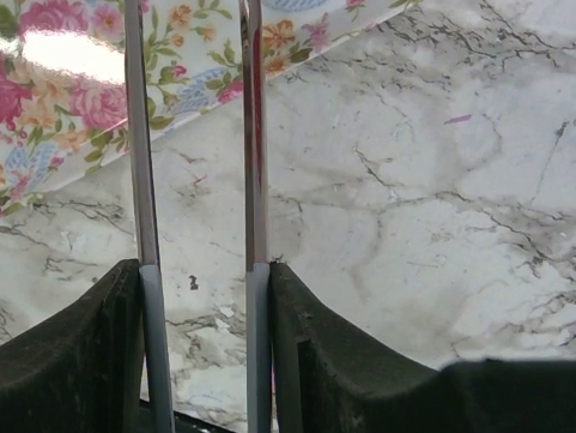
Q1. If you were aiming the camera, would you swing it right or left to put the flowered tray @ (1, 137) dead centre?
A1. left

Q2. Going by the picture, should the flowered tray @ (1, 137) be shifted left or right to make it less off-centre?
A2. right

